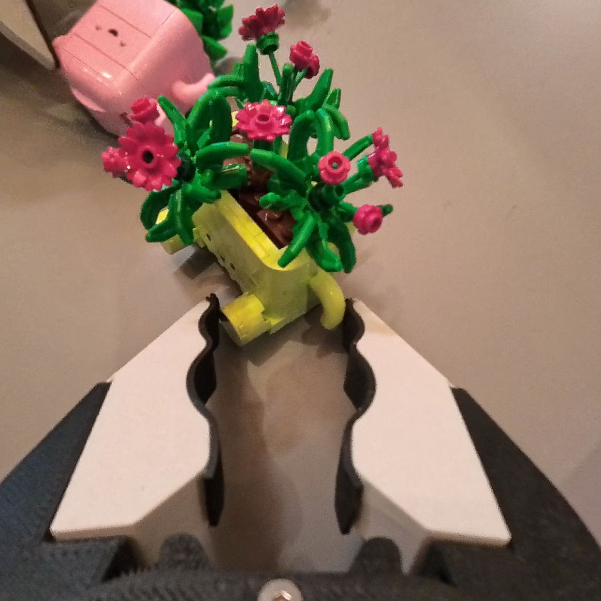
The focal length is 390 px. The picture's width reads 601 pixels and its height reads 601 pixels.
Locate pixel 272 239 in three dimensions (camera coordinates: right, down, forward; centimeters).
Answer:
(-0.9, -1.8, 12.2)

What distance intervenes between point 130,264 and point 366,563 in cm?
15.3

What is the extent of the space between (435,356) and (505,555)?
0.095 m

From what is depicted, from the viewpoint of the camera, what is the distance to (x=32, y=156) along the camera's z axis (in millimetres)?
194

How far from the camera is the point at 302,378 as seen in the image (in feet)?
0.485

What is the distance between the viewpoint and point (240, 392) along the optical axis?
147 millimetres

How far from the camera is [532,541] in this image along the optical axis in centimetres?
5.9

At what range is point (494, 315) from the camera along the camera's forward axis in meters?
0.153

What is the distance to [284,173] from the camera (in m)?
0.103

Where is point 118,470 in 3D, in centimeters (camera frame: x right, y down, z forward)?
(-3.3, 3.1, 6.7)

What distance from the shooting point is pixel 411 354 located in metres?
0.103

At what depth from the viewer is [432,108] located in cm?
19.1

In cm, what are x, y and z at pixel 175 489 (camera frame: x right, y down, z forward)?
(-2.2, 3.3, 6.4)

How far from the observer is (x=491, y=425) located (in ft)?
0.266
